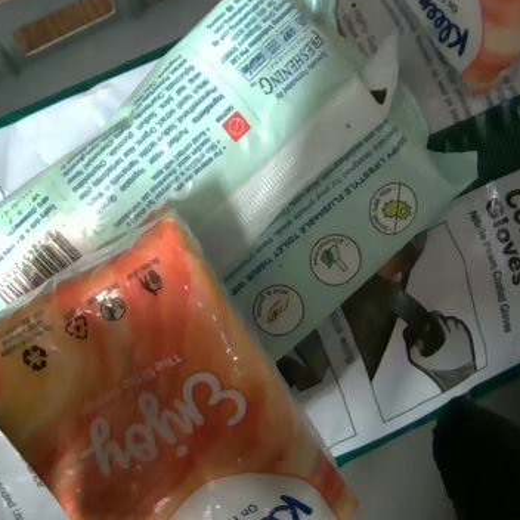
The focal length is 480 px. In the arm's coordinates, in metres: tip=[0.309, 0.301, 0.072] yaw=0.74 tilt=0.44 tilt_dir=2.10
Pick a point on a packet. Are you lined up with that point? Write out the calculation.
Packet: at (118, 374)
Where the gripper would land: (201, 424)
Offset right in the picture ≈ -0.015 m
Offset up in the picture ≈ 0.013 m
Picture right, in the arm's axes = (cos(yaw), sin(yaw)) = (cos(0.74), sin(0.74)) = (0.738, 0.674)
Picture up, in the arm's axes = (-sin(yaw), cos(yaw)) = (-0.674, 0.738)
Move = offset right · picture right + offset up · picture up = -0.015 · (0.738, 0.674) + 0.013 · (-0.674, 0.738) = (-0.020, -0.001) m
New position = tip + move = (0.309, 0.301) + (-0.020, -0.001) = (0.289, 0.300) m
Distance to move = √((-0.020)² + (-0.001)²) = 0.02002 m
Lined up (within 0.02 m)? 0.02002 ≥ 0.02, so no
